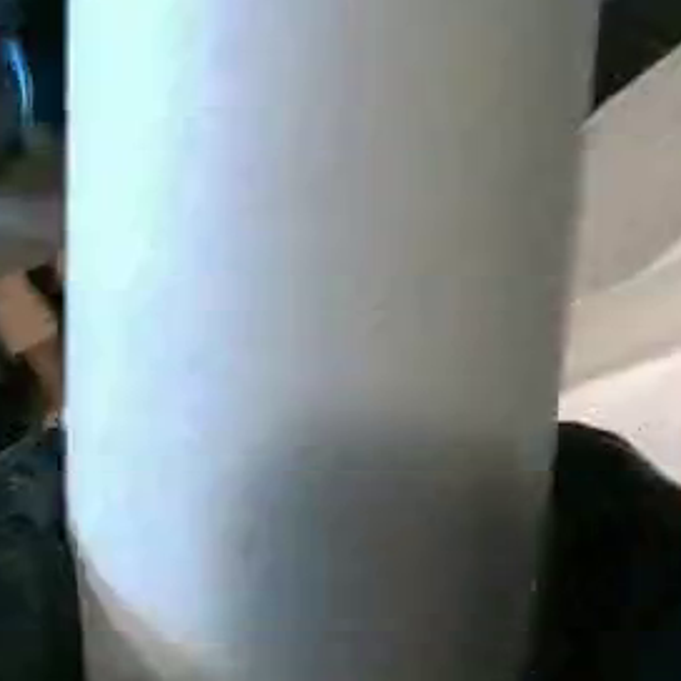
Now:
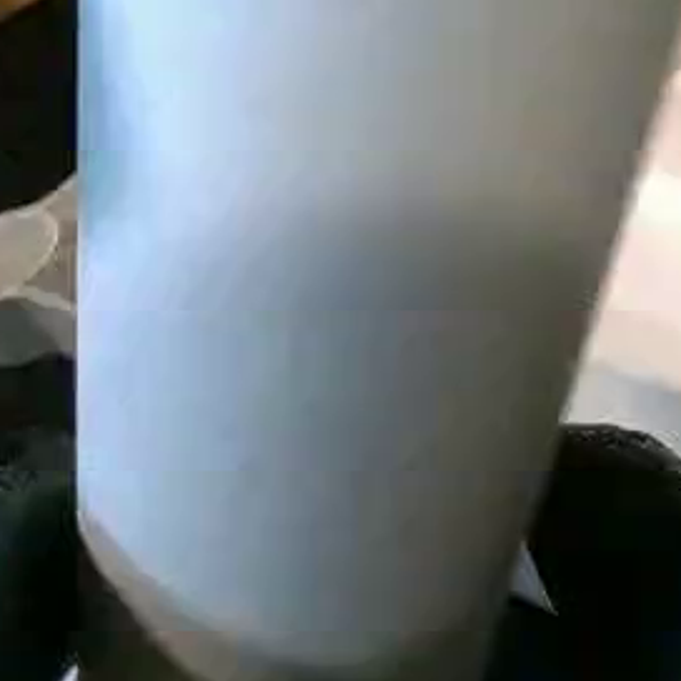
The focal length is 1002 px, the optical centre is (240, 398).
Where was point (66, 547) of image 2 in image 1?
on the gripper
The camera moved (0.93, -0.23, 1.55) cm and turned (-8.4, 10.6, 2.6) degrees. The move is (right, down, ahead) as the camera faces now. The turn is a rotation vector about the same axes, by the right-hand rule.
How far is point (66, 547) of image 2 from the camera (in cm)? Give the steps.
In image 1: it moves with the camera, so can't triangulate
Depth by eye ≈ 8.6 cm
